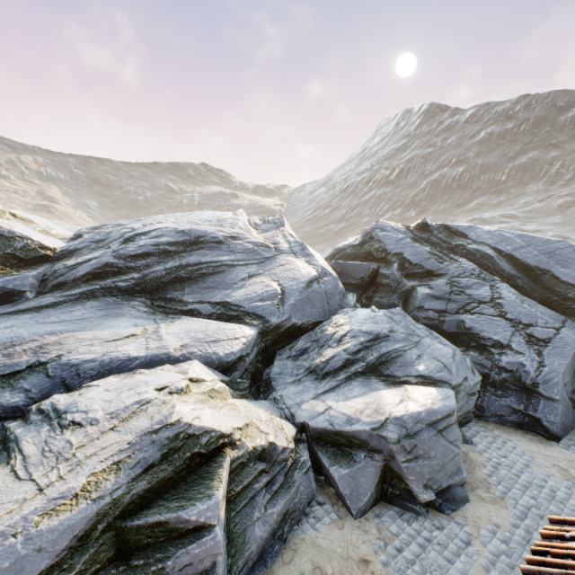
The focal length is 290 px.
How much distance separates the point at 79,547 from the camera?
3.81 meters

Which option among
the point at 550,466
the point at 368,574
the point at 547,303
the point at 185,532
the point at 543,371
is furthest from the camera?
the point at 547,303

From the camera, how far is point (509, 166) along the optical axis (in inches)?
2692

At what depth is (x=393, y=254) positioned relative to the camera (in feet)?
52.3

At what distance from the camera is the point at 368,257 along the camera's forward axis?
18.0 meters

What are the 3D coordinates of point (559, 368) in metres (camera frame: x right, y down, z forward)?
(9.65, 2.89, 10.21)

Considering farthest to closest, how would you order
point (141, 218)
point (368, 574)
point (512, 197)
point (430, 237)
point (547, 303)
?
point (512, 197), point (141, 218), point (430, 237), point (547, 303), point (368, 574)

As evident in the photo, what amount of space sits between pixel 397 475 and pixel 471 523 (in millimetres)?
1995

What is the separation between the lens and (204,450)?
5371 millimetres

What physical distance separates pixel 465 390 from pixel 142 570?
958cm

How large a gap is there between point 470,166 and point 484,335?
80.0 metres

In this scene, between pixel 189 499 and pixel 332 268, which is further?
pixel 332 268

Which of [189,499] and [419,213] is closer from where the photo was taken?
[189,499]

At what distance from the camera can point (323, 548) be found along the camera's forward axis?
632 centimetres

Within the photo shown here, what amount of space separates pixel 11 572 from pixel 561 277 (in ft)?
64.0

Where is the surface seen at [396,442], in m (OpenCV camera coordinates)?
(2.72, 3.87, 7.18)

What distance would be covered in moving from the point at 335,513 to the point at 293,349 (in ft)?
17.3

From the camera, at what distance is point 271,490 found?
6379 mm

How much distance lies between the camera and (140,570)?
4.16m

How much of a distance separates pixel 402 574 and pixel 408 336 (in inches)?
263

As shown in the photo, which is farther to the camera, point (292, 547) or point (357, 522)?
point (357, 522)

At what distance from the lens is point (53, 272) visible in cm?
1279

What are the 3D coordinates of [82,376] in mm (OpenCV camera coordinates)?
(-5403, 2353, 7566)
